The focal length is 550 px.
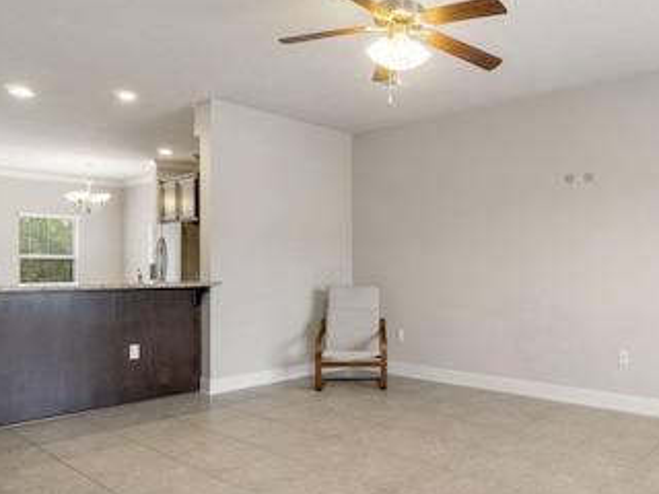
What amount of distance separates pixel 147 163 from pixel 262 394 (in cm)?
515

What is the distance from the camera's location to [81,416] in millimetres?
4730

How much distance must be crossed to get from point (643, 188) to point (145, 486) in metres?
4.02

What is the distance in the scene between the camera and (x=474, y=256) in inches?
210

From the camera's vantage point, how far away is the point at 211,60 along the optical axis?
4410mm

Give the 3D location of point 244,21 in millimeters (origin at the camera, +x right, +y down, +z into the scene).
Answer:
(-498, -1408, 3666)

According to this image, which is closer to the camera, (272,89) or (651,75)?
(651,75)

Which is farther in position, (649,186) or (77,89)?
(77,89)

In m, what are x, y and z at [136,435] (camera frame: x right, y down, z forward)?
(-1.30, 1.33, 4.11)

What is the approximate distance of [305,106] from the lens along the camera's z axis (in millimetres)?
5509

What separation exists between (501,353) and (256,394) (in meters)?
2.33

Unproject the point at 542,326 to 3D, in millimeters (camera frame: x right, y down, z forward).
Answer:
(1948, 722, 4760)

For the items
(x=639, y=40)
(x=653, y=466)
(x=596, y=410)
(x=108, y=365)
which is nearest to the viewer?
(x=653, y=466)

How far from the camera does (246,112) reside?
565 centimetres

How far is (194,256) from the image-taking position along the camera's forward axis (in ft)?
21.6

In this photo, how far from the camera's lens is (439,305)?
565cm

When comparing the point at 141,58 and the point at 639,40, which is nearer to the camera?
the point at 639,40

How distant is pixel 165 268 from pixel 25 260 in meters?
4.63

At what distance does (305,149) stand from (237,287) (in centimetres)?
169

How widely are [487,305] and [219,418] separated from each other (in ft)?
8.56

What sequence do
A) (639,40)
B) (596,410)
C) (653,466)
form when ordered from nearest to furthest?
(653,466), (639,40), (596,410)

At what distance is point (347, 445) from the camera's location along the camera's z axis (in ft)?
12.0

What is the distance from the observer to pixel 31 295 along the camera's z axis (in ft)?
15.4
